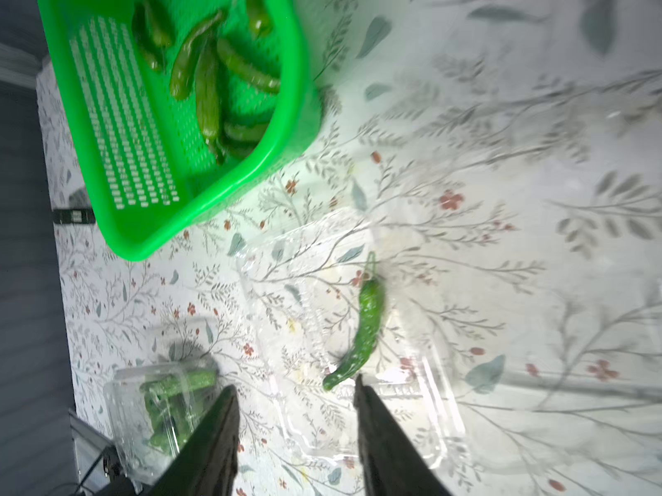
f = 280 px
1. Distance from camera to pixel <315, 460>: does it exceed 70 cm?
no
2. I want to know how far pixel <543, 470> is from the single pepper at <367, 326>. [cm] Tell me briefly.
14 cm
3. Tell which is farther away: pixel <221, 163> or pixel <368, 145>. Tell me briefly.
It would be pixel <221, 163>.
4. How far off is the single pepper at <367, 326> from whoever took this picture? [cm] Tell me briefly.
Around 23 cm.
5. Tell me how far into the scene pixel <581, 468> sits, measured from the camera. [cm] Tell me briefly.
20 cm or so.
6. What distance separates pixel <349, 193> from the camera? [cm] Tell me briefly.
The camera is 24 cm from pixel <349, 193>.
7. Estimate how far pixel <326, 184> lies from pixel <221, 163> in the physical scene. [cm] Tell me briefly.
Somewhere around 13 cm.
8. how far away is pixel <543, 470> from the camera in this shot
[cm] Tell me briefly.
Roughly 20 cm from the viewpoint.
